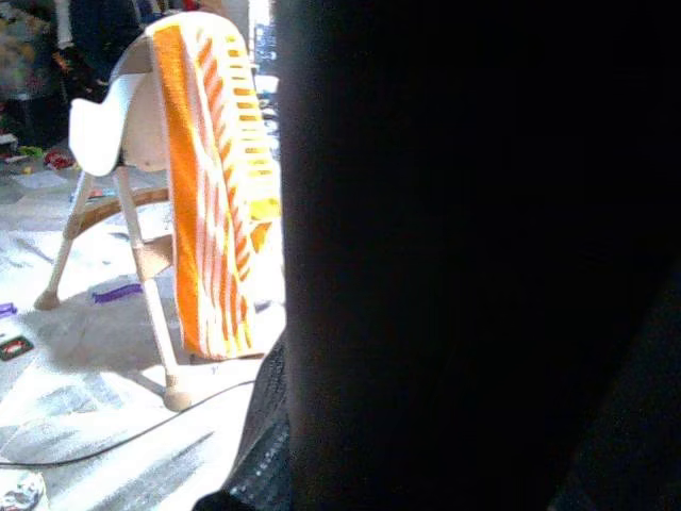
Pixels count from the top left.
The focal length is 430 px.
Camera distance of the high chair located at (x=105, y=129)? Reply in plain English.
Close to 97.0 centimeters.

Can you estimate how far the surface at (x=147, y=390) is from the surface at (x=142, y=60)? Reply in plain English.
Best guess: 77.6 centimeters.

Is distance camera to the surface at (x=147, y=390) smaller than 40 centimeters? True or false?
False

